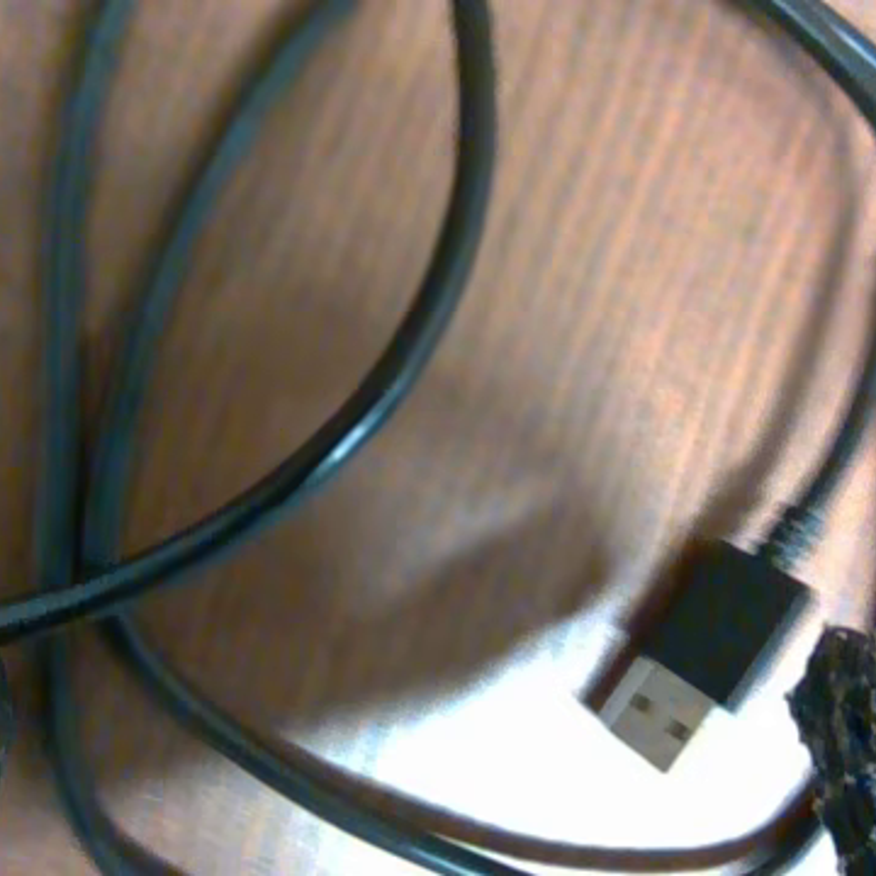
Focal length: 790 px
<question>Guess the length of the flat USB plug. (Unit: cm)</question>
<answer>3.4 centimeters</answer>
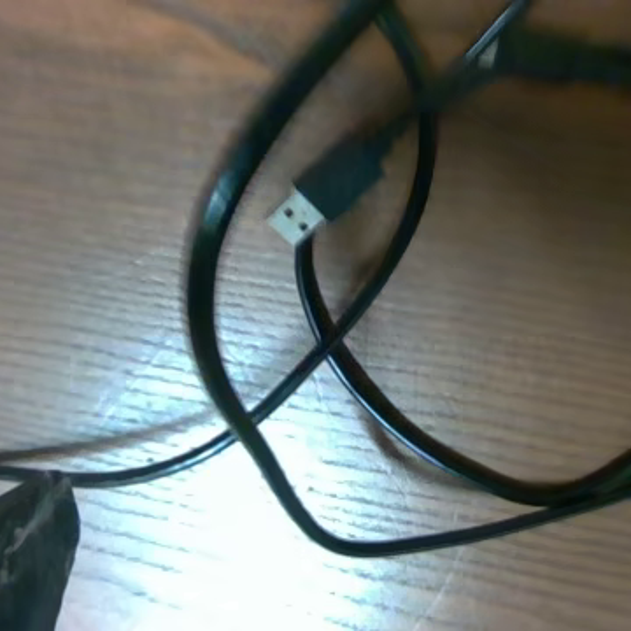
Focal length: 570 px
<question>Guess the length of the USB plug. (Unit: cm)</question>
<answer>3.9 centimeters</answer>
